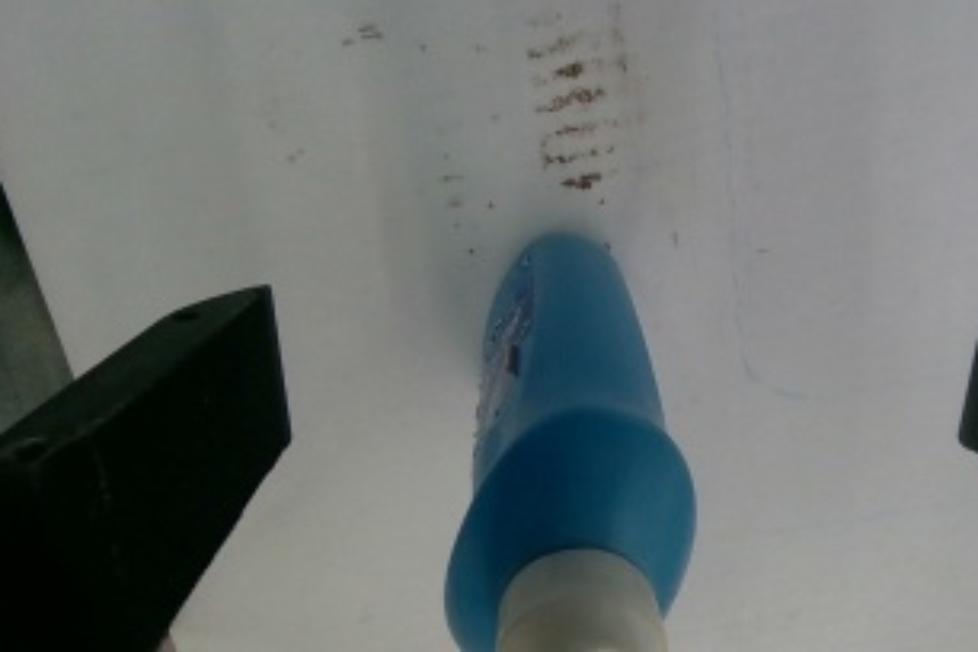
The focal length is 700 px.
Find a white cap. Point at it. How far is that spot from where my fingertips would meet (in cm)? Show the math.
Where the fingertips would meet: at (613, 308), depth ≈ 11.2 cm
White cap: at (580, 605), depth ≈ 12.8 cm
Ahead = object depth − fingertip depth = 12.8 − 11.2 = 1.6 cm
Right of the fingertips ≈ -0.5 cm
Down from the fingertips ≈ 5.6 cm
Straight-line distance = √(ahead² + right² + down²) = √(1.6² + (-0.5)² + 5.6²) = 5.8 cm
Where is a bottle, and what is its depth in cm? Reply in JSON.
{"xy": [570, 551], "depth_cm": 14.2}
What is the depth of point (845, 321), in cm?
31.6
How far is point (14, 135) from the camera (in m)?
0.280
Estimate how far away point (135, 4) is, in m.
0.268
